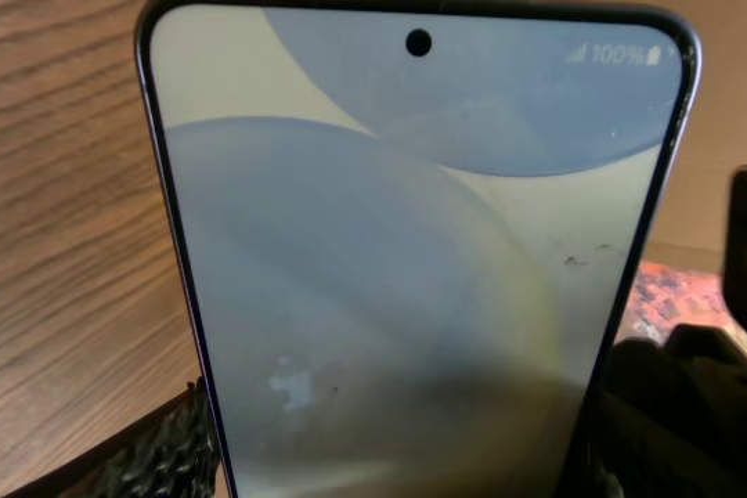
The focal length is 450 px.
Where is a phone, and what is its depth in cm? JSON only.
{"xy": [414, 150], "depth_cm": 6.5}
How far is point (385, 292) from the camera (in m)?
0.07
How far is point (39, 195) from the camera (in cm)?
17.0
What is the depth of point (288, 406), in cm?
8.4
